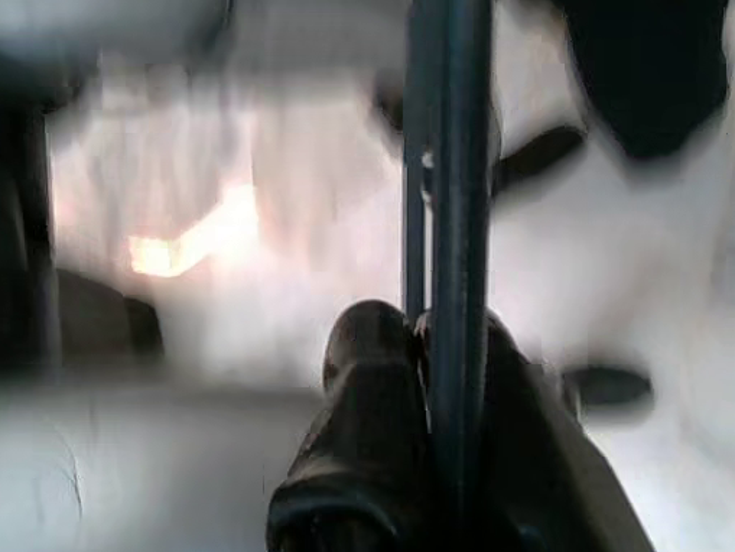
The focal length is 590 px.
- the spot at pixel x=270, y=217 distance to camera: 99.1 centimeters
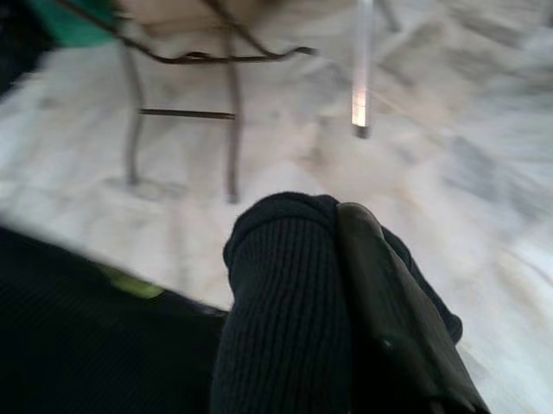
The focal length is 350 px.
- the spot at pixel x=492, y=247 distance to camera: 69.4 centimeters
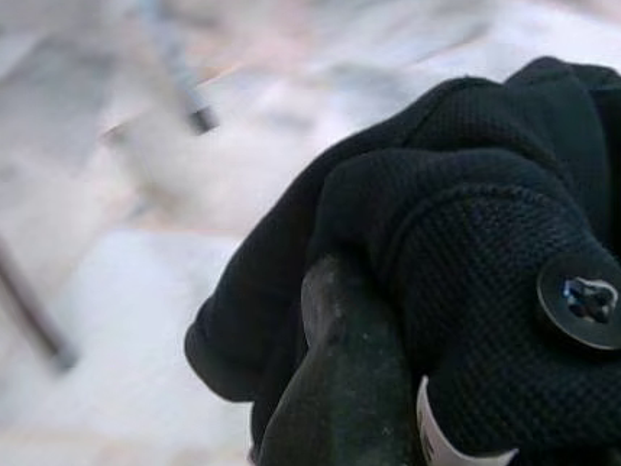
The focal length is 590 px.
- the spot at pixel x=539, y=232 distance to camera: 6.2 centimeters
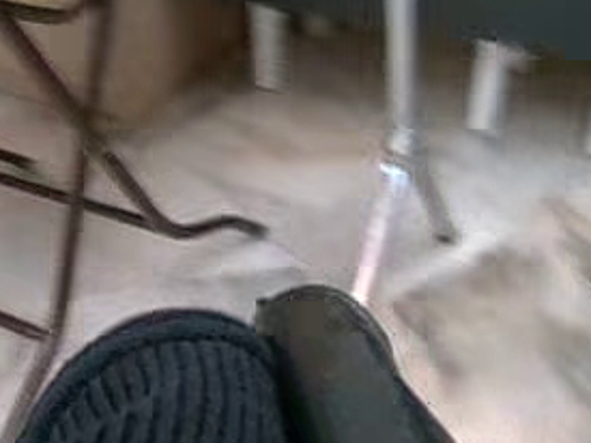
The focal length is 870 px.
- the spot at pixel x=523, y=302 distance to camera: 116.5 centimeters
